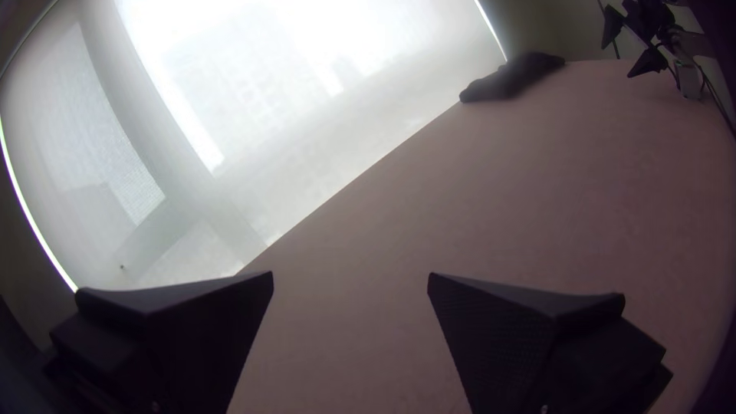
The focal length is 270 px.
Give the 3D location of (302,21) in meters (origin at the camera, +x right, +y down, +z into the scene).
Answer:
(-0.130, -0.528, 0.584)

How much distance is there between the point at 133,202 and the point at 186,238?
179mm

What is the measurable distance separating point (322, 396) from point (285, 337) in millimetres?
90

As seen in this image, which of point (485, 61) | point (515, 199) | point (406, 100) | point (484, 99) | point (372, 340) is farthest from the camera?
point (485, 61)

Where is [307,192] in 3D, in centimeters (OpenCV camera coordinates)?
(-11.1, -5.3, 69.7)

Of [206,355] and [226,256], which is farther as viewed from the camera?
[226,256]

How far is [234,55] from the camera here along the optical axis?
0.539 meters

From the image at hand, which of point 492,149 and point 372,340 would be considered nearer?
point 372,340

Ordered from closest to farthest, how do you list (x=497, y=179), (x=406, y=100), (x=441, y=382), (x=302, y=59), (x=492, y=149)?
1. (x=441, y=382)
2. (x=497, y=179)
3. (x=492, y=149)
4. (x=302, y=59)
5. (x=406, y=100)

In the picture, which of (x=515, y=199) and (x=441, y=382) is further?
(x=515, y=199)

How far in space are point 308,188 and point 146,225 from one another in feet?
1.481

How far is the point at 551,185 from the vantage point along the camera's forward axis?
216 mm

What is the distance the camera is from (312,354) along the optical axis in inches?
8.35

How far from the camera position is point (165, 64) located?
0.469m

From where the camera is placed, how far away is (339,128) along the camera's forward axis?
69.8cm

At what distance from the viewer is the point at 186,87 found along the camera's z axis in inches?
20.03

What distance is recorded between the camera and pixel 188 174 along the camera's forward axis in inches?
21.98

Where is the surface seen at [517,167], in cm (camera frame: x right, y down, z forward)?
(20.2, -5.4, 27.0)

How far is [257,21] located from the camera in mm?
538

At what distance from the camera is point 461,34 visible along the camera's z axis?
2.674ft

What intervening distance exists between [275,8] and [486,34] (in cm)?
91.5

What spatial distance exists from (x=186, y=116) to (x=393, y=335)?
0.640 metres

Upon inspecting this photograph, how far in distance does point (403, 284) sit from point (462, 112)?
0.452m
